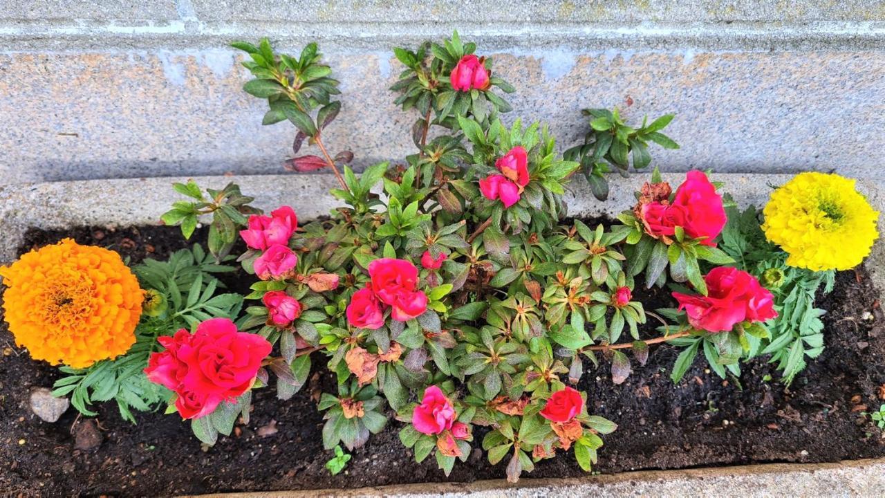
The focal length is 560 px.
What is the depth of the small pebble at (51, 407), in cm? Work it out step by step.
Edges: (30, 393), (66, 411)
True size ≈ 2.8 cm
Size in pixels = √((66 − 30)² + (411 − 393)²) = 40 px
Depth = focal length × true size / size in pixels = 560 × 2.8 / 40 = 39.2 cm
